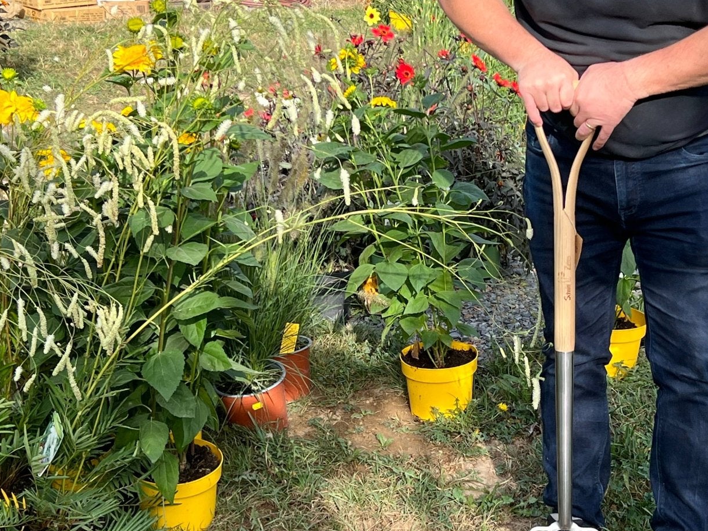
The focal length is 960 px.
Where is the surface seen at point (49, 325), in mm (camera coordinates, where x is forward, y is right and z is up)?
(2521, -783, -158)

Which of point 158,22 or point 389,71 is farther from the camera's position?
point 389,71

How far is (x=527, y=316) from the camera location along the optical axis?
13.5ft

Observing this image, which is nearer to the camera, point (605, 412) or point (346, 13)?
point (605, 412)

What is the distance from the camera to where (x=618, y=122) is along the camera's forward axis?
2.00m

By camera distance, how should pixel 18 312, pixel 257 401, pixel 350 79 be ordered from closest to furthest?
pixel 18 312, pixel 257 401, pixel 350 79

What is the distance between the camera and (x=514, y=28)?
217cm

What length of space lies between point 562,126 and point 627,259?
4.06 feet

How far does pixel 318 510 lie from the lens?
2.89 meters

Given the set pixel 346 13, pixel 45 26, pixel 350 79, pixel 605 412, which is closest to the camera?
pixel 605 412

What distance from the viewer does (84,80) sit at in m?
7.14

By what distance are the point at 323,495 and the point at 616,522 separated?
895 millimetres

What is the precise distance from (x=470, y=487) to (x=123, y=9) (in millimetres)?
8087

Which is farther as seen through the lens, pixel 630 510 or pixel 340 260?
pixel 340 260

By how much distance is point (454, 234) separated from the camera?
329 cm

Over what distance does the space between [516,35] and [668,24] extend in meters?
0.33

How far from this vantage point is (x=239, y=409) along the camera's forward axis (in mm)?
3176

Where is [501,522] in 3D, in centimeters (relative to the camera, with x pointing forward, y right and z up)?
(282, 44, -77)

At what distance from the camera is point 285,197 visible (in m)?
3.84

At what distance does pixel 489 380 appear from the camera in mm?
3604

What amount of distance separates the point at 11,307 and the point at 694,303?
1.68 meters

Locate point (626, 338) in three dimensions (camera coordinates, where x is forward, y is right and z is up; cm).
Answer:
(349, 102, -27)

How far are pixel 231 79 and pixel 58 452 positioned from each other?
1.48m
